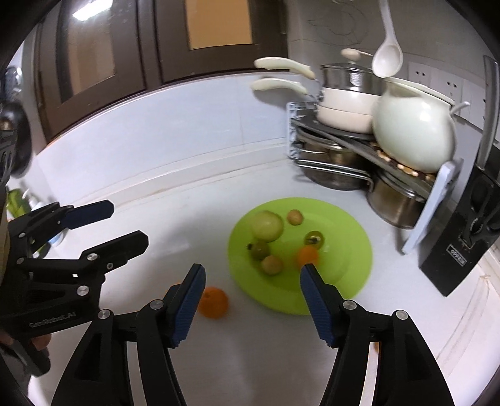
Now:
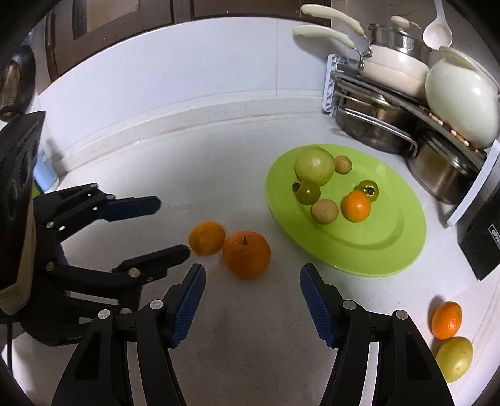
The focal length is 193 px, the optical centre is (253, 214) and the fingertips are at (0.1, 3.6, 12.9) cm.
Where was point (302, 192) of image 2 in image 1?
[254, 251]
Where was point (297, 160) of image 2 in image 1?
[251, 223]
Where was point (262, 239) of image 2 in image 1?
[222, 293]
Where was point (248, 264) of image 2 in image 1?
[211, 310]
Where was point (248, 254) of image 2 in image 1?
[210, 303]
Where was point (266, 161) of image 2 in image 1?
[232, 221]
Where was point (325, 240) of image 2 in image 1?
[271, 289]
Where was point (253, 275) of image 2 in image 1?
[217, 316]
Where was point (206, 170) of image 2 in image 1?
[183, 232]
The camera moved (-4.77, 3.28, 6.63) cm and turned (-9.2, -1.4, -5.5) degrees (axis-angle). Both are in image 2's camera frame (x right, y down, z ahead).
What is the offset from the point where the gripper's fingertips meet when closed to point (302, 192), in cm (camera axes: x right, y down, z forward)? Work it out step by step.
Same point in image 1: (254, 251)
Lens distortion: small
Without the rotation = (254, 251) rotated by (9.2, 1.4, 5.5) degrees = (257, 220)
Shift in x = 257 − 302 = -45 px
Pixels from centre = 257 − 253 = 4 px
Depth = (focal length × move right − pixels from centre × move ahead) / shift = (193 × (-4.77) − 4 × 6.63) / (-45) = (-920.61 − 26.52) / (-45) = -947.13 / (-45) = 21.0 cm
Right of the camera ≈ 5.5 cm
Down from the camera ≈ -2.5 cm
Offset = (right, down, depth) − fingertips = (5.5, -2.5, 21.0) − (0.1, 3.6, 12.9) = (5.4, -6.1, 8.1) cm
Between the fingers? no
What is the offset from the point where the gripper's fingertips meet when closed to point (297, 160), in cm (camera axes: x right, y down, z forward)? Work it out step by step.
Same point in image 1: (251, 223)
Lens distortion: small
Without the rotation = (251, 223) rotated by (9.2, 1.4, 5.5) degrees = (256, 192)
Shift in x = 256 − 297 = -41 px
Pixels from centre = 256 − 253 = 3 px
Depth = (focal length × move right − pixels from centre × move ahead) / shift = (193 × (-4.77) − 3 × 6.63) / (-41) = (-920.61 − 19.89) / (-41) = -940.5 / (-41) = 22.9 cm
Right of the camera ≈ 5.5 cm
Down from the camera ≈ -6.7 cm
Offset = (right, down, depth) − fingertips = (5.5, -6.7, 22.9) − (0.1, 3.6, 12.9) = (5.4, -10.3, 10.0) cm
Between the fingers? no
